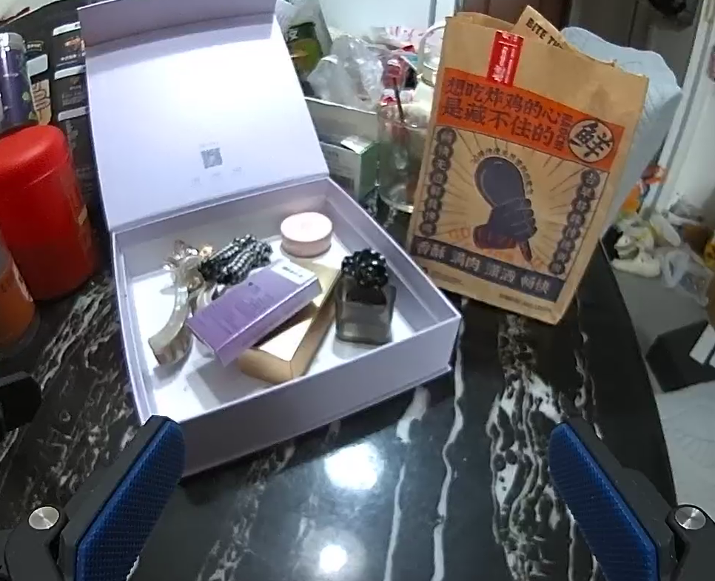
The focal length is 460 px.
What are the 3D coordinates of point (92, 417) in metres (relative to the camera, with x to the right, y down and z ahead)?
(-0.202, 0.097, 0.295)

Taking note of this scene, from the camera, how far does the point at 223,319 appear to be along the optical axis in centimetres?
30.3

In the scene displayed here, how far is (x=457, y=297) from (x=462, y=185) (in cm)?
10.9

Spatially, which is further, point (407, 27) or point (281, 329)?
point (407, 27)

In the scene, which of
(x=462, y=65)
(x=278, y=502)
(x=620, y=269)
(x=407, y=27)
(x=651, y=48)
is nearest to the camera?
(x=278, y=502)

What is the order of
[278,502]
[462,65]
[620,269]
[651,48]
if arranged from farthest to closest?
[651,48] → [620,269] → [462,65] → [278,502]

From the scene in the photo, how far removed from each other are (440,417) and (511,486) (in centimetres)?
7.3

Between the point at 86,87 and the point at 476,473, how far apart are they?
496mm

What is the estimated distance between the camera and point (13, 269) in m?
0.318

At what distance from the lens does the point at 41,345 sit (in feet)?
1.118

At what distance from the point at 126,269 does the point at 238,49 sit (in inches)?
10.21

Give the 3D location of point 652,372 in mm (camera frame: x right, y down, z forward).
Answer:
(937, 264, 1217)

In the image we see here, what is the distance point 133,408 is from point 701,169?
222.3 cm

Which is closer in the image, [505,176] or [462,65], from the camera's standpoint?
[462,65]

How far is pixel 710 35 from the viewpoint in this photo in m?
1.171

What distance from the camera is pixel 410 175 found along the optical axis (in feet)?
1.769

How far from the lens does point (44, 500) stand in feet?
0.785

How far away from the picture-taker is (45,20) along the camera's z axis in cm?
35.6

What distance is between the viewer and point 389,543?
0.805ft

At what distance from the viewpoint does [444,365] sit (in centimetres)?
34.0

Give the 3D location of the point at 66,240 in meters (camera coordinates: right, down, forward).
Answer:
(-0.271, -0.046, 0.360)

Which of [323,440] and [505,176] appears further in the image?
[505,176]

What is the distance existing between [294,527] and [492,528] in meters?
0.124
